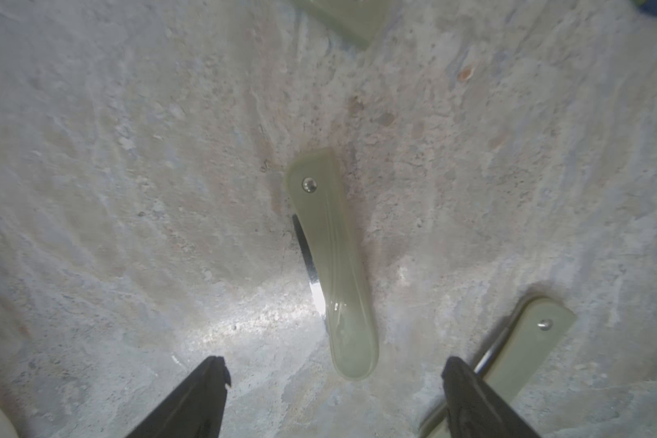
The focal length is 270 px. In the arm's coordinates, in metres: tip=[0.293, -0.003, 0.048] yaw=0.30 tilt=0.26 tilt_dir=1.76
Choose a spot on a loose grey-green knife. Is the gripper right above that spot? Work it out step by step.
Loose grey-green knife: at (333, 267)
Going straight down, the gripper lands at: (332, 319)
Gap right in the image ~ 0.000 m
Gap up in the image ~ 0.023 m
Image right, in the arm's axes = (cos(yaw), sin(yaw)) = (cos(0.30), sin(0.30)) = (0.955, 0.296)
Image up, in the arm's axes = (-sin(yaw), cos(yaw)) = (-0.296, 0.955)
Move = gap right * image right + gap up * image up = 0.000 * (0.955, 0.296) + 0.023 * (-0.296, 0.955) = (-0.007, 0.022) m
Target = tip + move = (0.293, -0.003) + (-0.007, 0.022) = (0.286, 0.019) m
Distance to move = sqrt((-0.007)**2 + 0.022**2) = 0.023 m
Lined up (within 0.02 m)? 0.023 >= 0.02, so no
